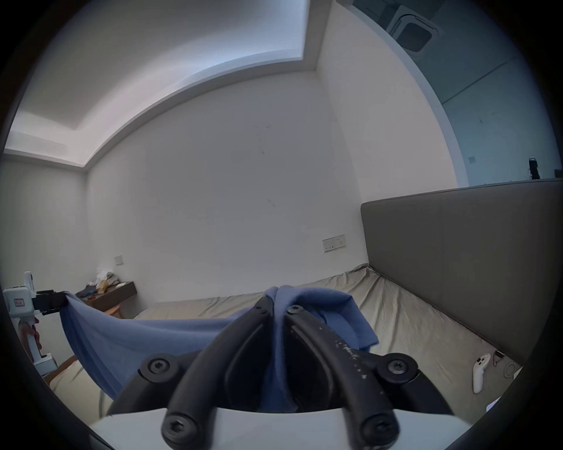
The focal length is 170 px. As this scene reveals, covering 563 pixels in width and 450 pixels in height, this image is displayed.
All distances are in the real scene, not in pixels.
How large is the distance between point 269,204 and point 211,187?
0.47m

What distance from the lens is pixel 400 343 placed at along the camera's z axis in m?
0.40

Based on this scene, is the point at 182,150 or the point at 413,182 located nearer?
the point at 413,182

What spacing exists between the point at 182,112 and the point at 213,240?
1.25 meters

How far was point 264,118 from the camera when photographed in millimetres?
1156

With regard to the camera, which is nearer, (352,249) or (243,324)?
(243,324)

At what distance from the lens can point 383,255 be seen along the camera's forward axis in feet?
3.01

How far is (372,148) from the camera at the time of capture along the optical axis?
2.798 ft

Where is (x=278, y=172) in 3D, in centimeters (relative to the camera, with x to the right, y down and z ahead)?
(-2.1, -38.7, 117.7)

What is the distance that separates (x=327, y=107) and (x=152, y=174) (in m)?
1.66

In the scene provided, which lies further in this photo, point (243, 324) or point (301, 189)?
point (301, 189)

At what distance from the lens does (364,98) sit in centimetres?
71.8

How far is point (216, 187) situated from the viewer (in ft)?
3.89

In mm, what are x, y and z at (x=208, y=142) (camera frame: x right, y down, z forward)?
(-597, -681, 1170)

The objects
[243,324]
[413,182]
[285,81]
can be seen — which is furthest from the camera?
[285,81]

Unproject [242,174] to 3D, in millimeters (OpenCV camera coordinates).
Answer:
(-292, -377, 1181)

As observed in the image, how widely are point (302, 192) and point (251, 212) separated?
40.0 centimetres

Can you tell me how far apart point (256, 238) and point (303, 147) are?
0.76m

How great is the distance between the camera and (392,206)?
2.419ft

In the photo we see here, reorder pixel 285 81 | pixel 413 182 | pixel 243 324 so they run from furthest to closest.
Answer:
1. pixel 285 81
2. pixel 413 182
3. pixel 243 324

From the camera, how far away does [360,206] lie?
117.1 centimetres

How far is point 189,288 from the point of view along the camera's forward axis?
1221 millimetres

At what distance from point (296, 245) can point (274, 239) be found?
165mm
